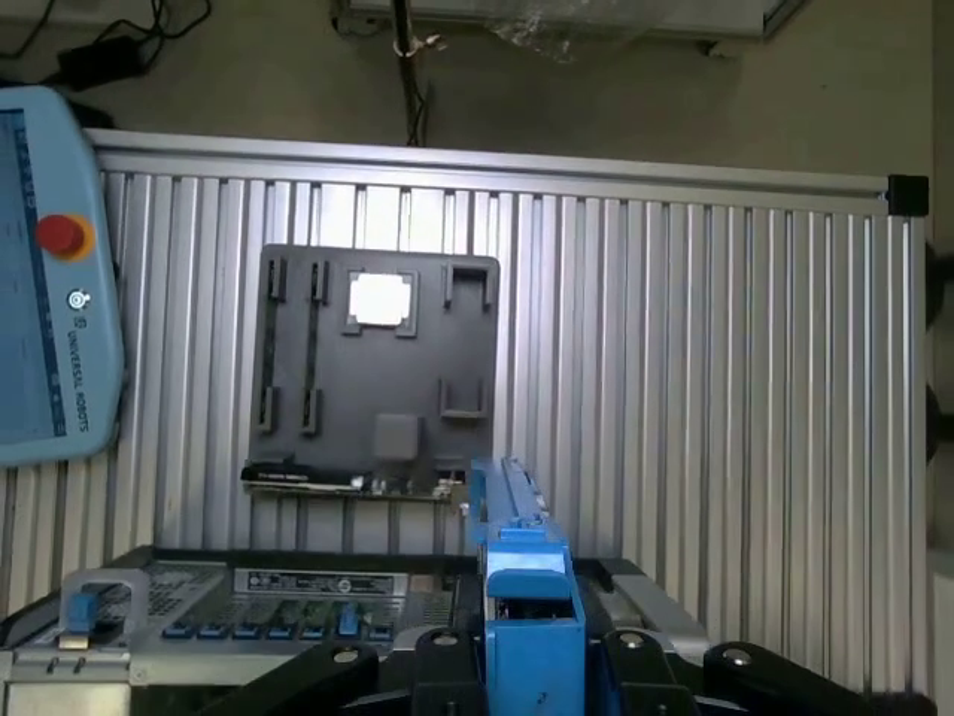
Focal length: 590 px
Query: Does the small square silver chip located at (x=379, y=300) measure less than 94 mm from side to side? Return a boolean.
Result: True
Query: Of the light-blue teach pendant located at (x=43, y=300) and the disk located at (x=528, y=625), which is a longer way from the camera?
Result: light-blue teach pendant
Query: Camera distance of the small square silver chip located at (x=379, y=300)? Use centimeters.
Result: 49.4
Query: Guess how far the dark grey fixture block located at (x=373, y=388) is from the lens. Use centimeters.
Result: 50.0
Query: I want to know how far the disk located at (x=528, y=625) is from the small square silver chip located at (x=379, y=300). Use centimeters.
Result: 41.3
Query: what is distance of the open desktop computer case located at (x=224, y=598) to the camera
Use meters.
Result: 0.433
